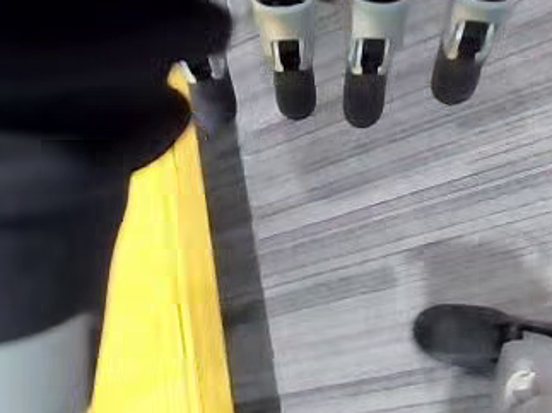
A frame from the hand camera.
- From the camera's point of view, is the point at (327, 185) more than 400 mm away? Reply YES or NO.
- YES
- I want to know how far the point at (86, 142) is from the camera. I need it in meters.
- 0.054 m
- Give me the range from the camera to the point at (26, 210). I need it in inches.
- 2.0 in
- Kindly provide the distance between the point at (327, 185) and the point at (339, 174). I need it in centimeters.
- 2.1 cm
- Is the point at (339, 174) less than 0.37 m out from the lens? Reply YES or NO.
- NO
